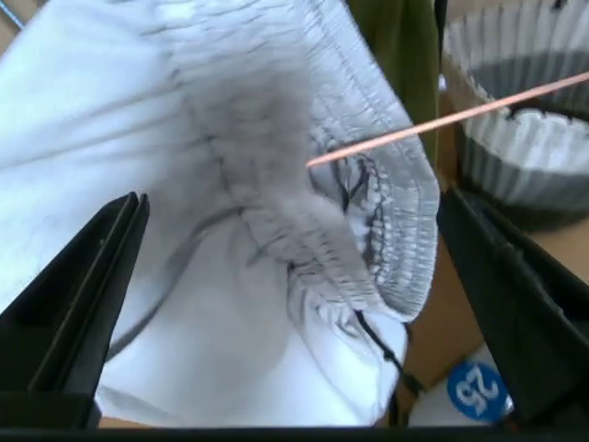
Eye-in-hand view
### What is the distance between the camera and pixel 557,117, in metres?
0.743

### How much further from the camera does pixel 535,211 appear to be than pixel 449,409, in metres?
0.228

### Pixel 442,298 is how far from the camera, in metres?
1.091

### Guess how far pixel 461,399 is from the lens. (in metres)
0.771

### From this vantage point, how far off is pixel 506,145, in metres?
0.848

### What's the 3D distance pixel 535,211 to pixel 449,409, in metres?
0.523

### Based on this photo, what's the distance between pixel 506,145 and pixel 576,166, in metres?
0.128

